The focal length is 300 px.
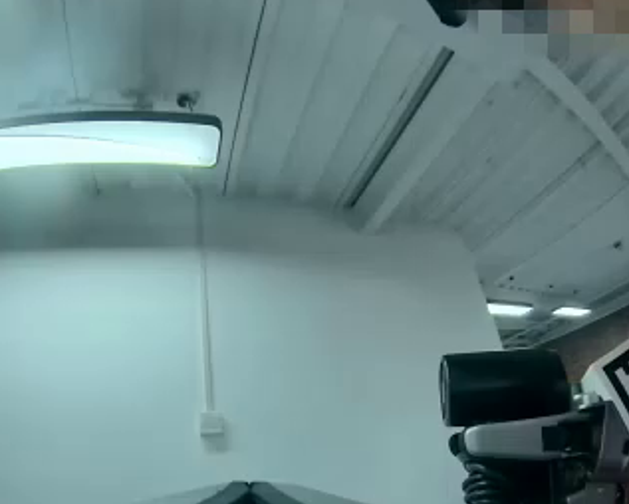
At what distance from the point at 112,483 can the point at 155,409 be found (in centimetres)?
33.6

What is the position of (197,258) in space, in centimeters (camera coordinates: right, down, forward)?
(-57.5, 1.8, 142.7)

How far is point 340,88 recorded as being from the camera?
143.9cm

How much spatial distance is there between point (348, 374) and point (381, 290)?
58.9 cm

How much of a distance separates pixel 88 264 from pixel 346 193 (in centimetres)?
156.3

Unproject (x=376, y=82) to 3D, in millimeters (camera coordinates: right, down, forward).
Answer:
(309, -817, 1450)

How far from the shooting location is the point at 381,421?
1.278 m

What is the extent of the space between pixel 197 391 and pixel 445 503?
4.444ft

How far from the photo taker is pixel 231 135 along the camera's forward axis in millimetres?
1487

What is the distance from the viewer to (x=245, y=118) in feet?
4.699

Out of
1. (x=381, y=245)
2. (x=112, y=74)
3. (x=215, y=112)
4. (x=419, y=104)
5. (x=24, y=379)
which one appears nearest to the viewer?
(x=24, y=379)

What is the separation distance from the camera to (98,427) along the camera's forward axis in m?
0.797

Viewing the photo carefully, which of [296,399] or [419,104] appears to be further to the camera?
[419,104]

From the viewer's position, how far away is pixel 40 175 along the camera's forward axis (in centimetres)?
126.0

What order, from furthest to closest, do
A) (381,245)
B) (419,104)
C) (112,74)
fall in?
(381,245) → (419,104) → (112,74)

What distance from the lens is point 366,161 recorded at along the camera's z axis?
1.840 metres

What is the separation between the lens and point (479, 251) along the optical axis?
9.607ft

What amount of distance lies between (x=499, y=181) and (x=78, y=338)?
108.57 inches

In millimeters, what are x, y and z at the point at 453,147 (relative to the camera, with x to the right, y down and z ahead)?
(853, -658, 1872)

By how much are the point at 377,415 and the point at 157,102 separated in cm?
177.1

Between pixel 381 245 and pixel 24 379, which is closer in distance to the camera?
pixel 24 379

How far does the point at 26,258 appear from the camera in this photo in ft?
3.520

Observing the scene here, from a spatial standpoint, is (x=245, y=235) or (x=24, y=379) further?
(x=245, y=235)
